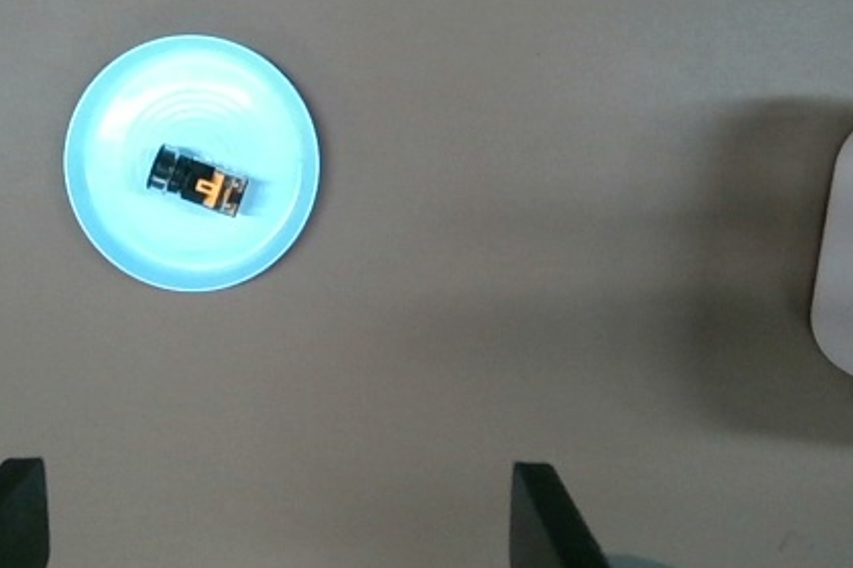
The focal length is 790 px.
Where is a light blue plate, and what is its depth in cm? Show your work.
Pixel: (202, 96)
Endpoints: (192, 35), (192, 290)
Size in pixels = 290 − 35 = 255 px
True size ≈ 18.5 cm
Depth = focal length × true size ÷ size in pixels = 790 × 18.5 ÷ 255 = 57.3 cm
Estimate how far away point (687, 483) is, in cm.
60.1
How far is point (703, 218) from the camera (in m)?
0.585
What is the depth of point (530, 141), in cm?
58.3
